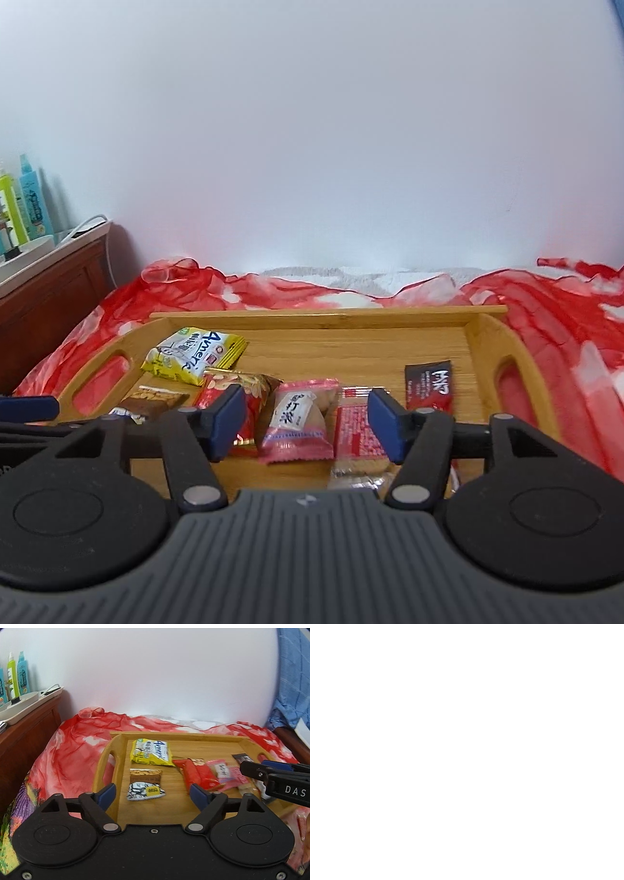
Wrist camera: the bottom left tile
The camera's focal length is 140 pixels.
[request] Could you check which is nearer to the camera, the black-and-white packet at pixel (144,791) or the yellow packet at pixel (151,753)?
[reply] the black-and-white packet
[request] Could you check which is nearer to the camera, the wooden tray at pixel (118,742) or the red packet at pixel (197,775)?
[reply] the red packet
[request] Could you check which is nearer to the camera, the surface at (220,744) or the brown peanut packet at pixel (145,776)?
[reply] the brown peanut packet at pixel (145,776)
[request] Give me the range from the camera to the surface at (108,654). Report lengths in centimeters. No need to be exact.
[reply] 42 centimeters
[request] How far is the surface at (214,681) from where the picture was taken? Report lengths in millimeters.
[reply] 490 millimeters
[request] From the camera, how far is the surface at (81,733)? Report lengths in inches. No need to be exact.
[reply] 15 inches
